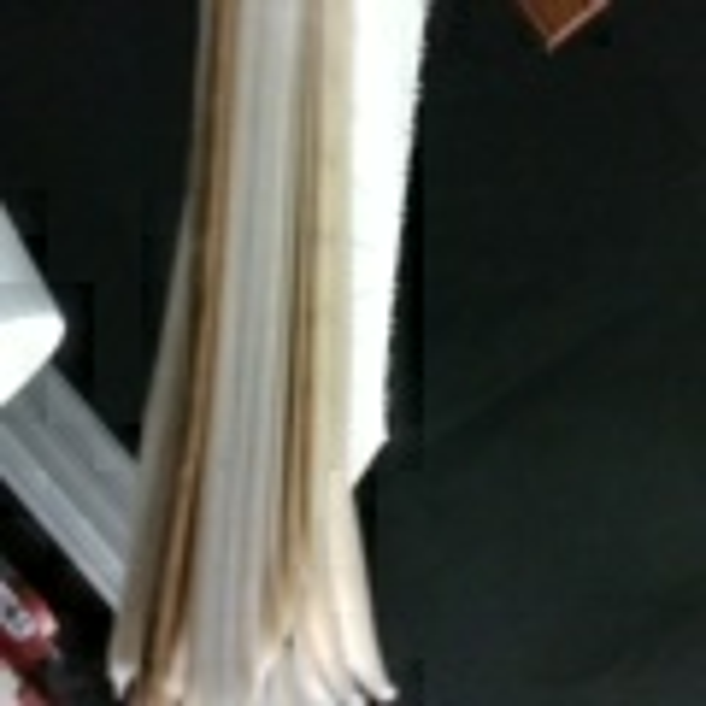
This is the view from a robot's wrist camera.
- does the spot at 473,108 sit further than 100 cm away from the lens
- Nope.
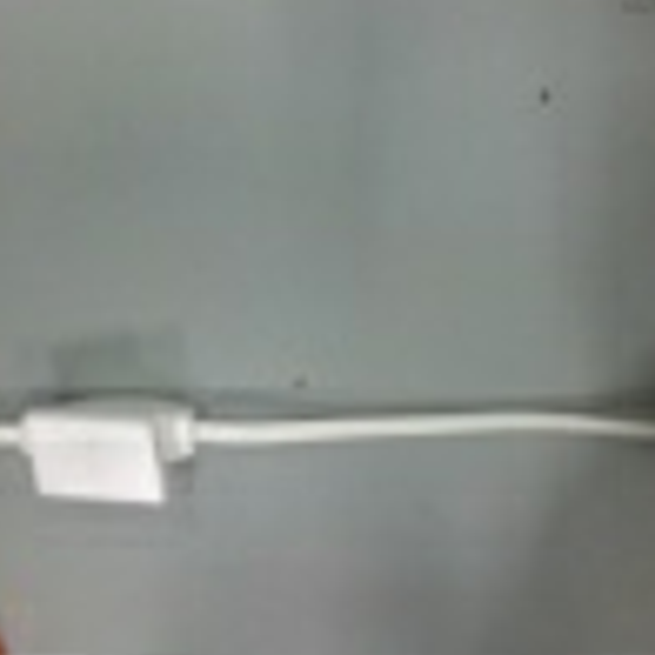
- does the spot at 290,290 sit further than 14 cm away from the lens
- Yep.
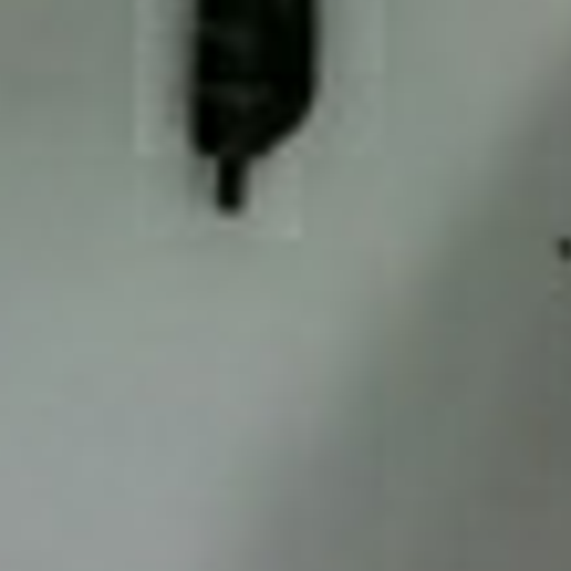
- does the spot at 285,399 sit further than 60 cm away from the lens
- Nope.
